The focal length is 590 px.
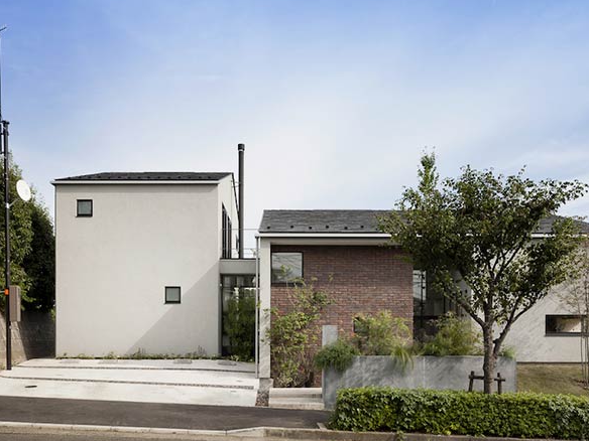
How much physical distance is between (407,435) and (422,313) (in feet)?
21.8

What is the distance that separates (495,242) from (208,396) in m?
6.62

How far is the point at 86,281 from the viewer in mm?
17744

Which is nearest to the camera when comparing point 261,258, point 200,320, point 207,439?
point 207,439

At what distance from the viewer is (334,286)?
1458 centimetres

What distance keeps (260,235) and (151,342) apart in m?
5.56

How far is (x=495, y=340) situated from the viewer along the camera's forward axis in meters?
10.7

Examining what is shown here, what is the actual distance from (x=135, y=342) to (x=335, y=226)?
7044 millimetres

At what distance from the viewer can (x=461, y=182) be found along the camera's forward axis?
33.7 feet

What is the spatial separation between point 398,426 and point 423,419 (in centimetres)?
41

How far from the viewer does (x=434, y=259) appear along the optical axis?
10.5 meters

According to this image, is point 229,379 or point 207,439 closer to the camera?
point 207,439

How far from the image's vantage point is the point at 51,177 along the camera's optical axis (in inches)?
718

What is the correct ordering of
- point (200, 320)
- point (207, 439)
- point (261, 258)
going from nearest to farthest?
point (207, 439)
point (261, 258)
point (200, 320)

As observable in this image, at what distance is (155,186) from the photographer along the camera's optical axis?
18.0 m

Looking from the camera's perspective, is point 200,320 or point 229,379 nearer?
point 229,379

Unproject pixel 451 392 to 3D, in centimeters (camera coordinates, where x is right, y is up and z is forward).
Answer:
(263, -288, 989)

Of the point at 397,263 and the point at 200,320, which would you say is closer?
the point at 397,263

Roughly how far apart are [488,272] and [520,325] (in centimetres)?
509

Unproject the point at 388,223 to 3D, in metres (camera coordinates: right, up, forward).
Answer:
(1.76, -0.05, 11.01)

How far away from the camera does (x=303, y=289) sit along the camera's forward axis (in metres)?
14.4

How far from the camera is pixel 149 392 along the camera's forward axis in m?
12.7

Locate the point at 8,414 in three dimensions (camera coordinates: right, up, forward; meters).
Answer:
(-4.87, -3.31, 10.41)
